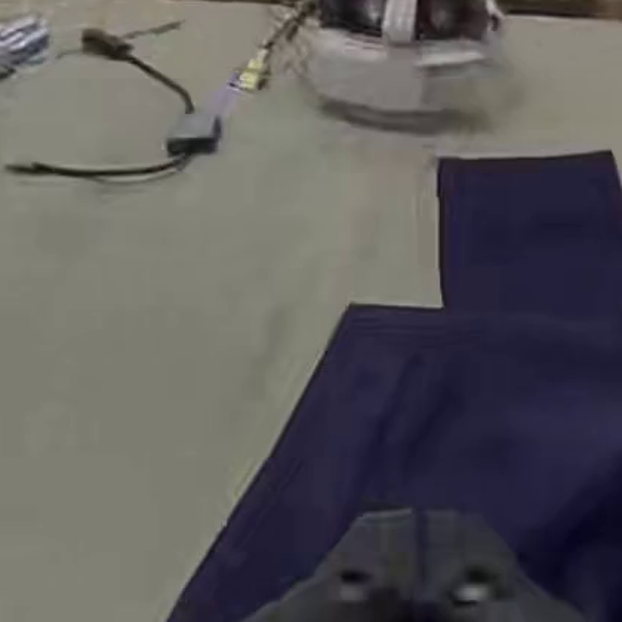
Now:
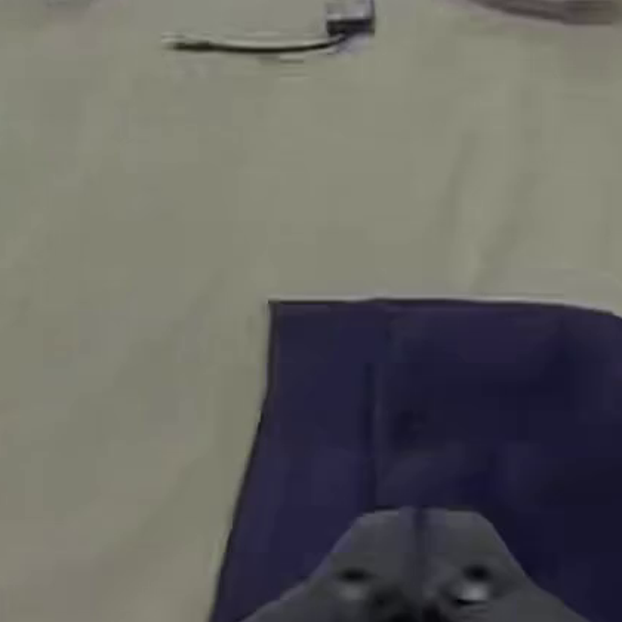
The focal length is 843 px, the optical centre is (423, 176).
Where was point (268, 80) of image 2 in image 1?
[104, 205]
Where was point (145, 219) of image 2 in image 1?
out of view
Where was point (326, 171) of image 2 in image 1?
[150, 303]
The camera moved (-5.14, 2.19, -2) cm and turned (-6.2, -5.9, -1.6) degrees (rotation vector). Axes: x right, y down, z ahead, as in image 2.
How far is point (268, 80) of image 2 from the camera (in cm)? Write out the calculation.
Same point in image 1: (104, 205)
Lens distortion: too large to triangulate
Depth ≈ 60.6 cm
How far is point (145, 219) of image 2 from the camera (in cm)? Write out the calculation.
Same point in image 1: out of view, so can't triangulate
Depth ≈ 46.5 cm
